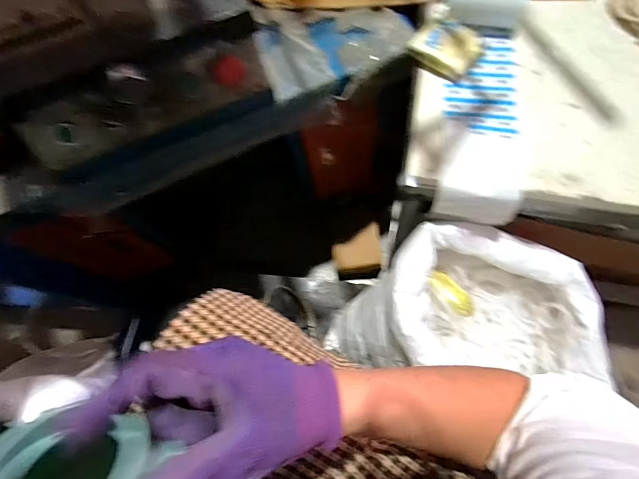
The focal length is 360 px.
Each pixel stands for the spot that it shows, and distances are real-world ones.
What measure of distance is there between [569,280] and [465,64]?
0.373 metres

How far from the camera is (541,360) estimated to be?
0.575 meters

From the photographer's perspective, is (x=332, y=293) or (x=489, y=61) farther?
(x=332, y=293)

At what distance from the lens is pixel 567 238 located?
2.879ft

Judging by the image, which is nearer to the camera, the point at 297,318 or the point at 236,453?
the point at 236,453

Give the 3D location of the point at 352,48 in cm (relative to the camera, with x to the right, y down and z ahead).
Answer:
(5.8, -32.5, 60.5)

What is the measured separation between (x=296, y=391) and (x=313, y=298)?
28.15 inches

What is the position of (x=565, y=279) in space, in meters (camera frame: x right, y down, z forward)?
(0.390, 0.063, 0.545)

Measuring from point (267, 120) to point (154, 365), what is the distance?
49.5 cm

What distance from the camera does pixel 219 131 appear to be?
1.942ft

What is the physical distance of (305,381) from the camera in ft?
0.775

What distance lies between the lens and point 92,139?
1.695 ft

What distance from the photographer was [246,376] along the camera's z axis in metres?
0.214

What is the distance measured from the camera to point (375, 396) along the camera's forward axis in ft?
0.839

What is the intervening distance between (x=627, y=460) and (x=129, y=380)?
0.275 metres

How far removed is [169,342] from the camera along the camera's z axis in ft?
1.320

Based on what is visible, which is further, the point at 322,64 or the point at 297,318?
the point at 297,318

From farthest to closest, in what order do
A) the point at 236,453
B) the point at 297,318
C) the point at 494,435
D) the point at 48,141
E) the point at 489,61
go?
the point at 297,318 → the point at 489,61 → the point at 48,141 → the point at 494,435 → the point at 236,453

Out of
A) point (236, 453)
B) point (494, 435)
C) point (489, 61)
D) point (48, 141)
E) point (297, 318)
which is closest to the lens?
point (236, 453)

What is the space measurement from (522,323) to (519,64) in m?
0.421

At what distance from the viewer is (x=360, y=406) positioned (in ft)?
0.803

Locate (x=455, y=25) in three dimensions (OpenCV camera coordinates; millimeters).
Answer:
(212, -333, 545)

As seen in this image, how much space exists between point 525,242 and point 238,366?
511 mm
